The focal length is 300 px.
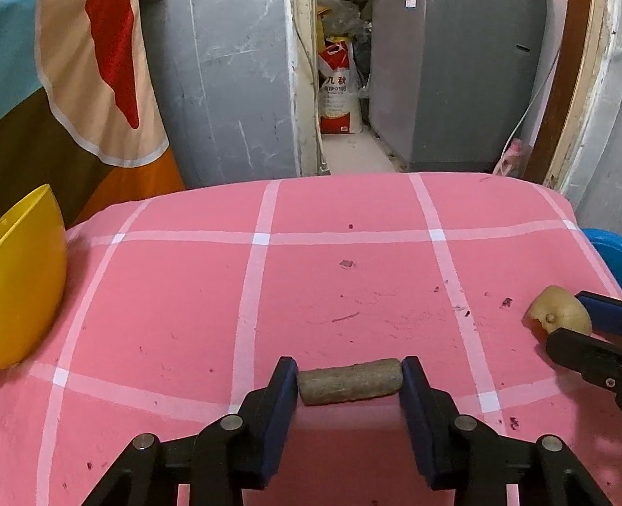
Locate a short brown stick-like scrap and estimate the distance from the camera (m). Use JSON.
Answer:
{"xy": [349, 383], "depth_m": 0.105}

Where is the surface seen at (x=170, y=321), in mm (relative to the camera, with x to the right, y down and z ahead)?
(-72, 33, 140)

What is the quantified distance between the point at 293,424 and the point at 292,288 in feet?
0.227

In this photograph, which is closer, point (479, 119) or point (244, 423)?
point (244, 423)

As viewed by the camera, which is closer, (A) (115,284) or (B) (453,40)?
(A) (115,284)

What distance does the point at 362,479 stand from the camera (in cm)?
8.5

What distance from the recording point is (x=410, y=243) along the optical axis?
169 millimetres

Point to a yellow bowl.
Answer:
(3, 291)

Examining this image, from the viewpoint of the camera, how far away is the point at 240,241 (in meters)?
0.178

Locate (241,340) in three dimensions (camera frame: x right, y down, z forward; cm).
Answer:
(-3.3, 4.0, 13.4)

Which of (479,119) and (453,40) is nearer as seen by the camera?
(453,40)

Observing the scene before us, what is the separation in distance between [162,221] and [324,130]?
1382mm

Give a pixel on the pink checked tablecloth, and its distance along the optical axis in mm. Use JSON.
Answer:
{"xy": [344, 276], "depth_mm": 157}

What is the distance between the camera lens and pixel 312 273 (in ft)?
0.524

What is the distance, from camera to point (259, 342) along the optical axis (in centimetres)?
13.3

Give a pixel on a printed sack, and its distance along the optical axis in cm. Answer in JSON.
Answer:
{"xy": [338, 88], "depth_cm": 128.4}

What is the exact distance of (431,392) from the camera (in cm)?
8.3

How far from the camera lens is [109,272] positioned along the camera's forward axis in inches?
6.33

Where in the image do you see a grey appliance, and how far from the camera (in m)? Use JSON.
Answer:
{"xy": [457, 69], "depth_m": 0.765}

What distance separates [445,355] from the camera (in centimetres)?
11.9

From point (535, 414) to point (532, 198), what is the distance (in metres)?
0.163

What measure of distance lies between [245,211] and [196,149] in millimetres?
447
